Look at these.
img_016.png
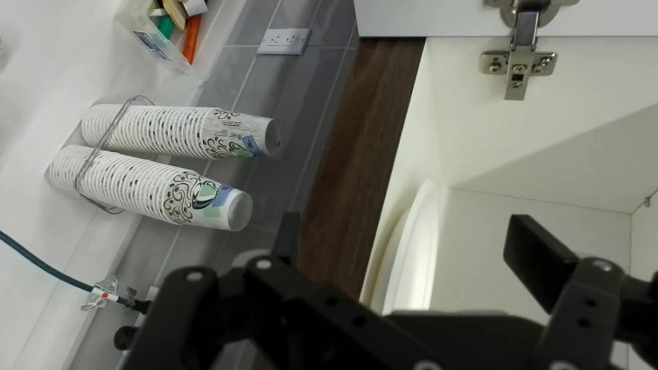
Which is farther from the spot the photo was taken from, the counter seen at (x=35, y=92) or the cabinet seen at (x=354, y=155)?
the counter
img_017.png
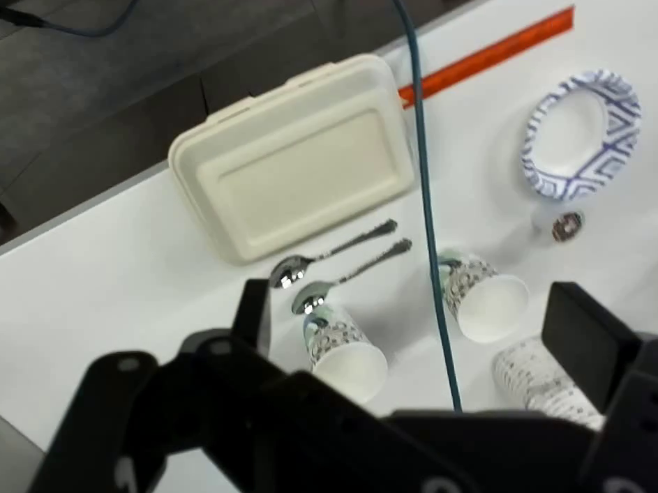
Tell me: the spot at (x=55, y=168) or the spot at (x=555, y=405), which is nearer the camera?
the spot at (x=555, y=405)
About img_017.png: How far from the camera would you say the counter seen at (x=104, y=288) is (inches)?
about 22 in
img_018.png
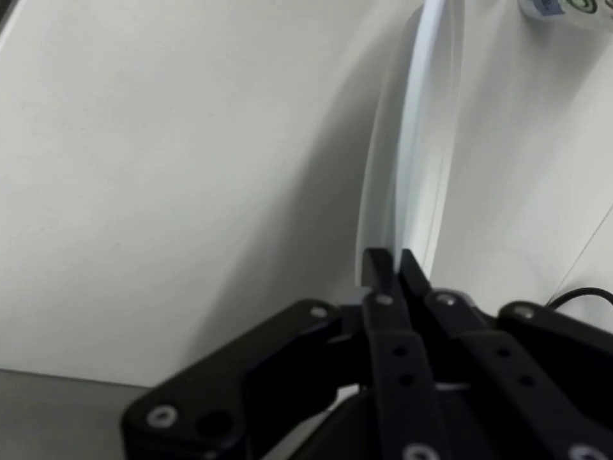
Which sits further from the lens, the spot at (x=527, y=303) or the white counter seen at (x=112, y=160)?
the white counter seen at (x=112, y=160)
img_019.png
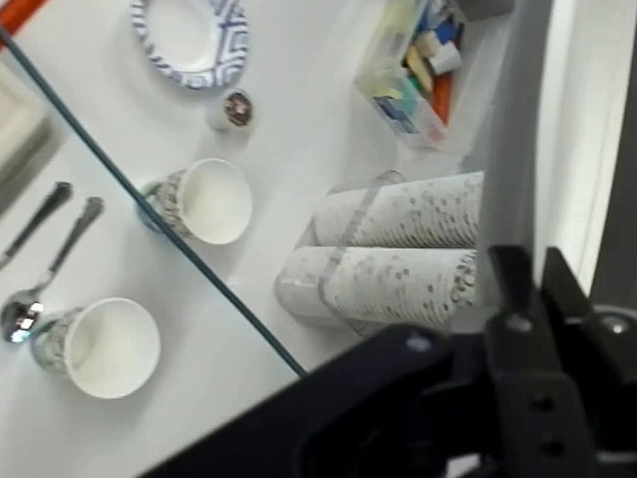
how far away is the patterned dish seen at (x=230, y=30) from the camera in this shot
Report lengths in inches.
about 35 in
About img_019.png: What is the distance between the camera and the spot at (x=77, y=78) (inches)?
about 30 in
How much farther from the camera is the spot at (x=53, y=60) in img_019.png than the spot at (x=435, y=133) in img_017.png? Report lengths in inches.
7 in
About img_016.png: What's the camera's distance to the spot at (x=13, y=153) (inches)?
about 25 in
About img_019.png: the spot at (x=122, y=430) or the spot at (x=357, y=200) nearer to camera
the spot at (x=122, y=430)
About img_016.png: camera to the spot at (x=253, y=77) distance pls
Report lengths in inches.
about 33 in
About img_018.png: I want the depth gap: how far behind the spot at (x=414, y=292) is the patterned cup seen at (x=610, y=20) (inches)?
about 6 in
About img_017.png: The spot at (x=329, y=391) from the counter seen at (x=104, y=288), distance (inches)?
about 21 in
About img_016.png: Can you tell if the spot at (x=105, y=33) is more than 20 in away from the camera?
yes
